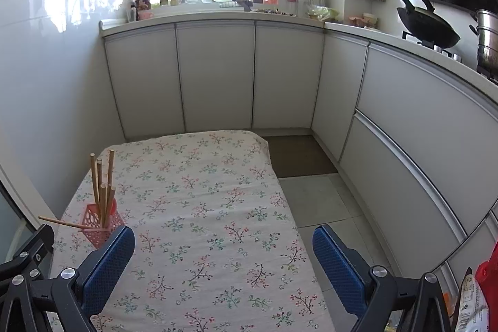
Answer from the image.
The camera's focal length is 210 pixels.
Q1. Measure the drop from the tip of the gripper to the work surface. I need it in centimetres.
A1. about 30.3 cm

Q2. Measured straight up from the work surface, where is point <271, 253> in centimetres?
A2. about 0.0 cm

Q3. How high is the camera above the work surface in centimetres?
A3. about 41.3 cm

